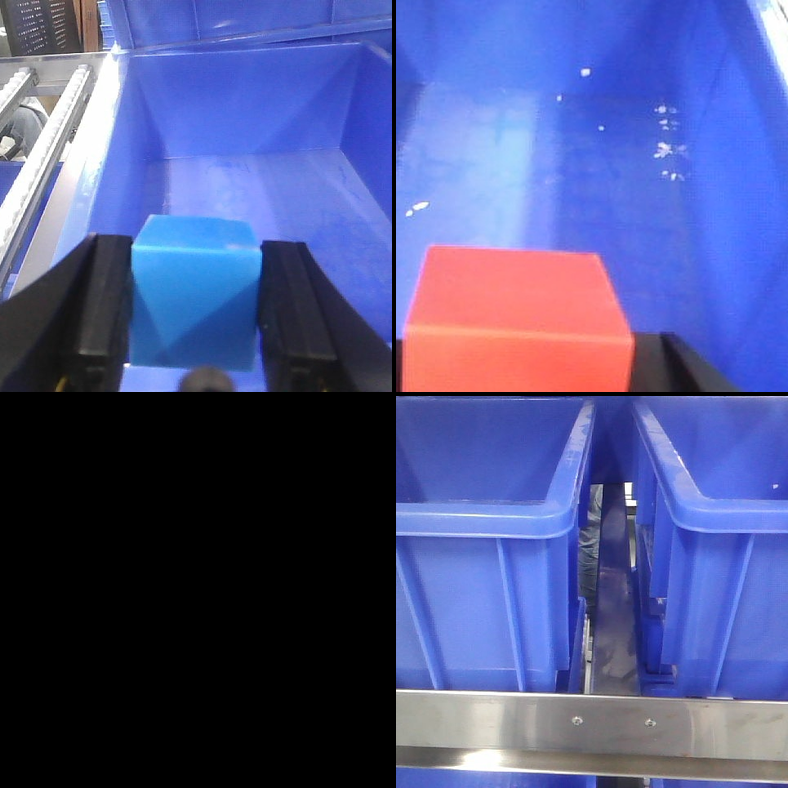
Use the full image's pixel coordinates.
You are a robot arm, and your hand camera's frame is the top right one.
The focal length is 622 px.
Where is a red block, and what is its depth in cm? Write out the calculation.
Position in the image: (517, 382)
Edges: (401, 378), (629, 389)
Span in the image = sqrt((629 - 401)^2 + (389 - 378)^2) = 228 px
True span: about 3.4 cm
Depth = focal length * true span / span in the image = 622 * 3.4 / 228 = 9.3 cm
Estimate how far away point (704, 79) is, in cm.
47.8
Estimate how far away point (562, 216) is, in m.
0.484
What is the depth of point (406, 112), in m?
0.579
